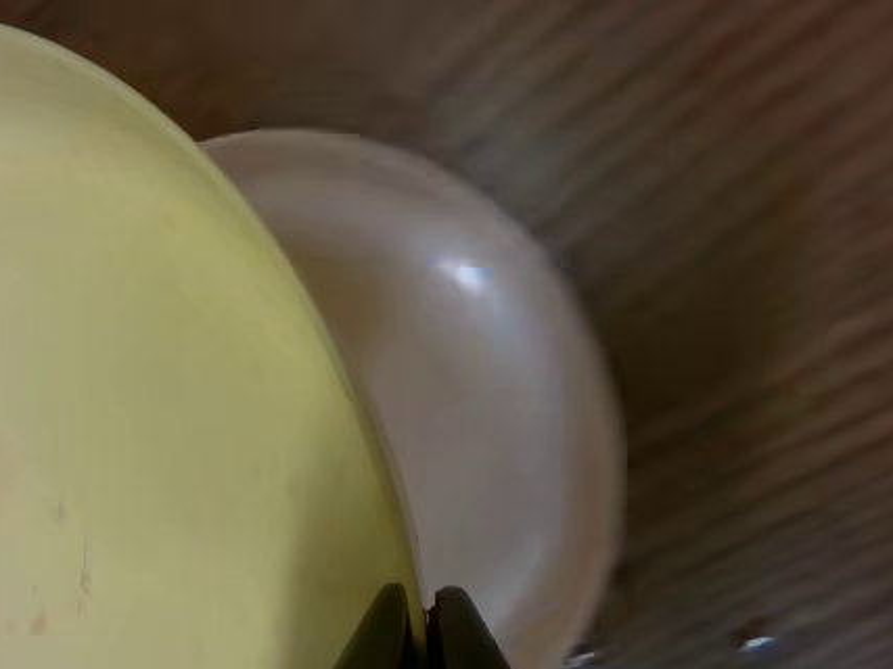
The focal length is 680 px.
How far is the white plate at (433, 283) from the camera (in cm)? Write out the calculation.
Real size ≈ 15.8 cm
Opposite edges: (345, 137), (586, 624)
Size in pixels = sqrt((586 - 345)^2 + (624 - 137)^2) = 543 px
Distance = focal length * real size / size in pixels = 680 * 15.8 / 543 = 19.8 cm
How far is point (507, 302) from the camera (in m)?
0.195
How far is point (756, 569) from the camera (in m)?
0.190
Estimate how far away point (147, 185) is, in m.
0.103
